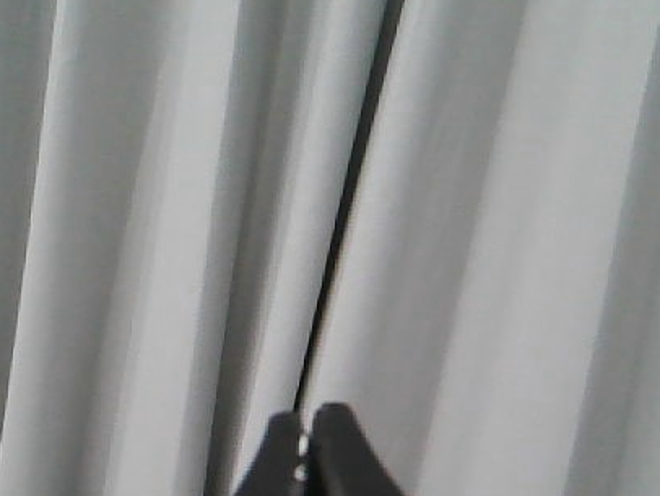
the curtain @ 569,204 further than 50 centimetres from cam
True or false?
True.

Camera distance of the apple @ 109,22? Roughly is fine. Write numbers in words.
Not in the image.

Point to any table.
No table in view.

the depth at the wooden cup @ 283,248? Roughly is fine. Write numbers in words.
No wooden cup visible.

